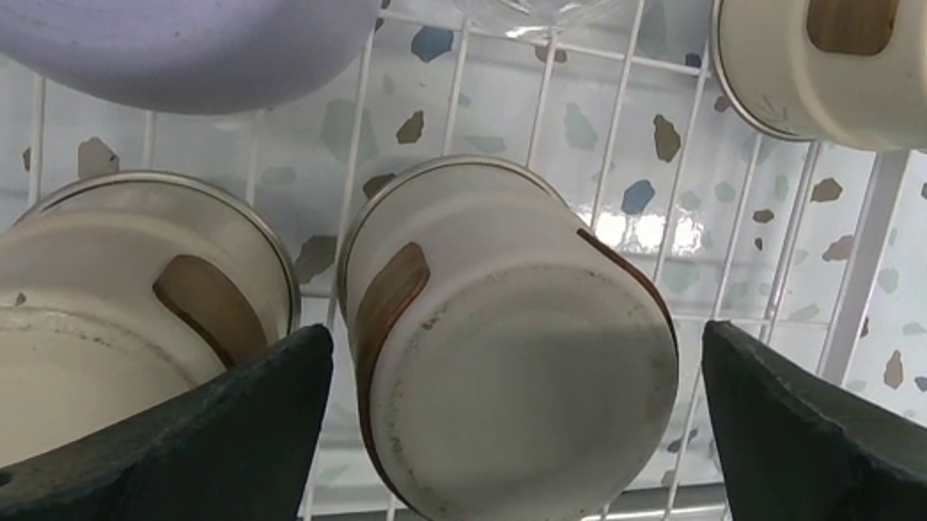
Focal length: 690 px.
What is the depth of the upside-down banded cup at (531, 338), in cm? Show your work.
Actual size ≈ 6.2 cm
Endpoints: (355, 370), (669, 314)
Size in pixels = √((669 - 355)² + (370 - 314)²) = 319 px
Depth = focal length · actual size / size in pixels = 690 · 6.2 / 319 = 13.4 cm
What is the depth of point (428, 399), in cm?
12.6
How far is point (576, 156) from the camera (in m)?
0.27
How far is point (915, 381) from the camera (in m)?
0.35
